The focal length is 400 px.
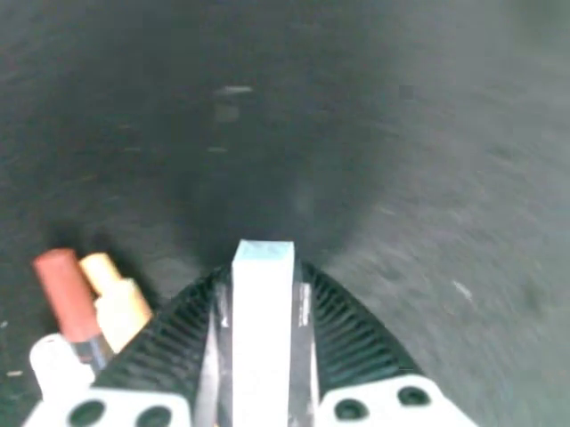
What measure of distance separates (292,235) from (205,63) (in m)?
0.07

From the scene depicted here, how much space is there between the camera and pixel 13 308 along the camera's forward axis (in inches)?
5.45

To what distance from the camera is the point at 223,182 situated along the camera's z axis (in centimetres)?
14.2

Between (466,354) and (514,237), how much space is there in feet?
0.18

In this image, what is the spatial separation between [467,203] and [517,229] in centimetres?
2.6

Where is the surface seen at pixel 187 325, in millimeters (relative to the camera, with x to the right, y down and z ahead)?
(-24, 29, 100)

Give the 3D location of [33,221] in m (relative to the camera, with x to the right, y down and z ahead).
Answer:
(-0.083, 0.004, 0.134)

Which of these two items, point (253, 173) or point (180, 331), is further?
point (253, 173)

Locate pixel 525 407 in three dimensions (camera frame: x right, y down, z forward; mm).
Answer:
(111, 92, 185)

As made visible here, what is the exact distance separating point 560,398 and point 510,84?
148 mm

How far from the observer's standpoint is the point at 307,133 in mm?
144

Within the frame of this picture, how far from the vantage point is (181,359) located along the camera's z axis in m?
0.09

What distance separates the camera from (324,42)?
139 mm

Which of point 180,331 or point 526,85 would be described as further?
point 526,85

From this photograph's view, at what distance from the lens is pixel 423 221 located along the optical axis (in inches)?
6.24

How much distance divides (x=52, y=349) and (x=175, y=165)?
7.4cm

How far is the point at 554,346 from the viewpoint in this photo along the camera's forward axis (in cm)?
18.2

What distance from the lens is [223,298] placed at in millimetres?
117

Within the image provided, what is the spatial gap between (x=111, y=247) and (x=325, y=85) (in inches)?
3.69

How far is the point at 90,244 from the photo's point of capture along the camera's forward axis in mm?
139
